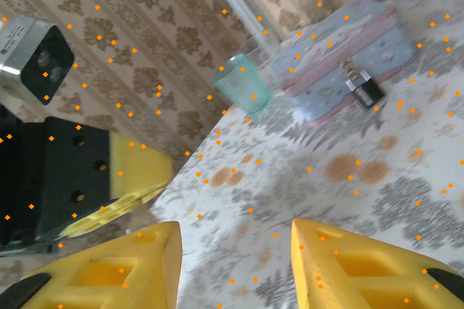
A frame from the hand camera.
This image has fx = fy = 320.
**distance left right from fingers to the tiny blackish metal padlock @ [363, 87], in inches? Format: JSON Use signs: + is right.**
{"right_in": 6.6}

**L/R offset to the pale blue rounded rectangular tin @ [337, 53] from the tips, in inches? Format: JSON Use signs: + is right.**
{"right_in": 5.3}

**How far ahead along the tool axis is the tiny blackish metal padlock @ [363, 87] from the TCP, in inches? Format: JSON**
{"result_in": 12.4}

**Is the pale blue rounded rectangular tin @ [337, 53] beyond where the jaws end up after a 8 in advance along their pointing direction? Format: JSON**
{"result": true}

